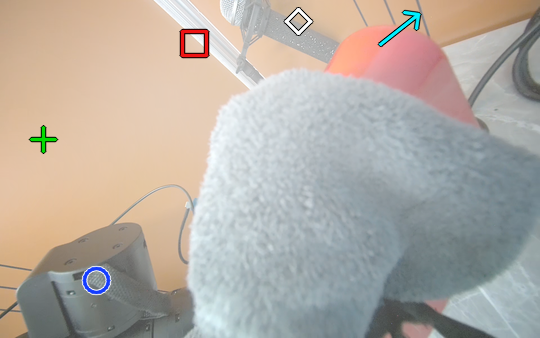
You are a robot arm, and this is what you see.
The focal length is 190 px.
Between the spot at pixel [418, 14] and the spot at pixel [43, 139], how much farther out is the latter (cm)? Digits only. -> 8.9
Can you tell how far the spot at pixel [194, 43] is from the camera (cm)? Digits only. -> 52.3
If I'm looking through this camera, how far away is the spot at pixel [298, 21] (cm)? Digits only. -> 38.8
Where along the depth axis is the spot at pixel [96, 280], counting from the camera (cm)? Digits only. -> 13.3
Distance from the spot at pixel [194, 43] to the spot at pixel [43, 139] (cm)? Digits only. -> 39.4
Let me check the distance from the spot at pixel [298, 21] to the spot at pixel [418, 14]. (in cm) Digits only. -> 20.3
